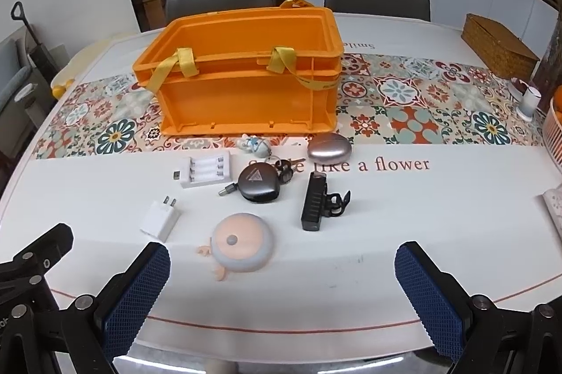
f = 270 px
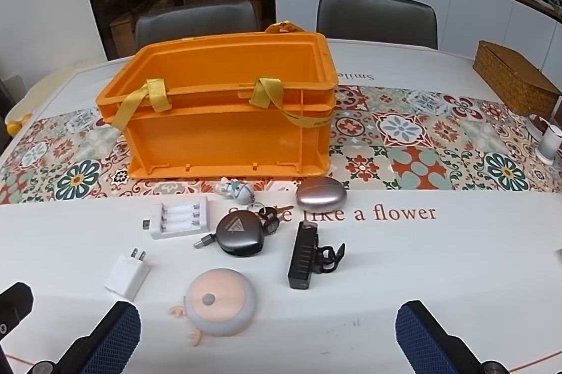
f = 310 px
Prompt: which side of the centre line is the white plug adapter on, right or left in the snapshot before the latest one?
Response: left

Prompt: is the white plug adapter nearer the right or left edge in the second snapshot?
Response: left

